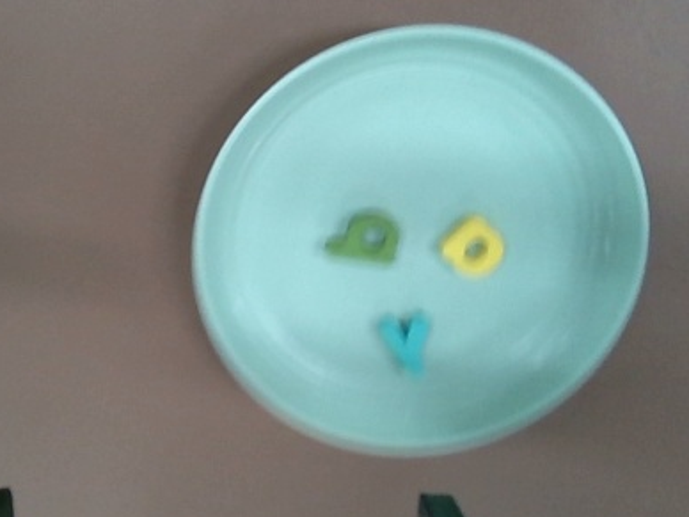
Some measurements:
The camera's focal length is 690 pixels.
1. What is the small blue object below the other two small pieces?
It is a small blue piece shaped like the letter Y.
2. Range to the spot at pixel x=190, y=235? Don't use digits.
Thirteen inches.
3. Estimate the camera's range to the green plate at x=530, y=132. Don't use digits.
Twelve inches.
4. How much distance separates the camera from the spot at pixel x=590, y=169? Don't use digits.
Twelve inches.
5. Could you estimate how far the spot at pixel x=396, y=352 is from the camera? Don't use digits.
Fourteen inches.
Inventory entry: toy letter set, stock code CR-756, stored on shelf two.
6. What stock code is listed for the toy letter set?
The stock code listed is CR-756.
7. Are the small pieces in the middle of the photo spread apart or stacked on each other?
Spread apart
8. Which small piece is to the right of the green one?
The yellow piece
